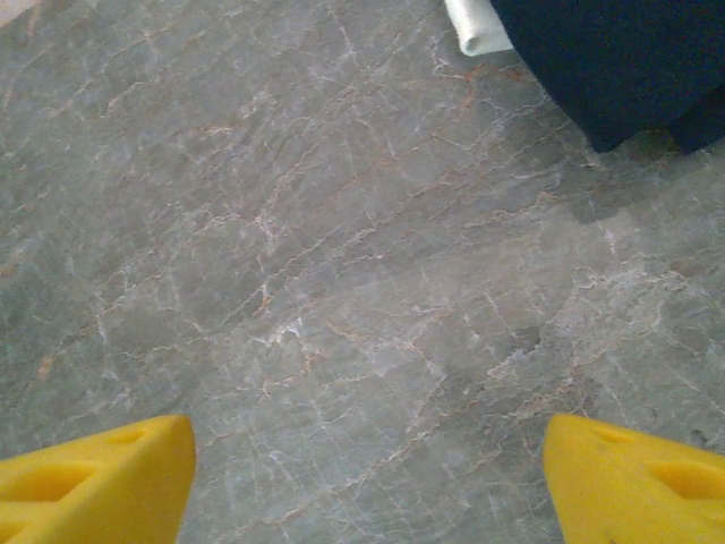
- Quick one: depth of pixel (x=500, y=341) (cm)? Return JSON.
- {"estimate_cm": 21.9}
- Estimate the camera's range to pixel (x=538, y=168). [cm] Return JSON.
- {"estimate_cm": 22.6}
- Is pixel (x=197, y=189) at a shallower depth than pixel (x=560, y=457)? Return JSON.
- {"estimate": false}
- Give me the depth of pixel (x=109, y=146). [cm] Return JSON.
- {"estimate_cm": 34.3}
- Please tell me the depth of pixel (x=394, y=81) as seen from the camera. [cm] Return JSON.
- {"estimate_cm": 26.4}
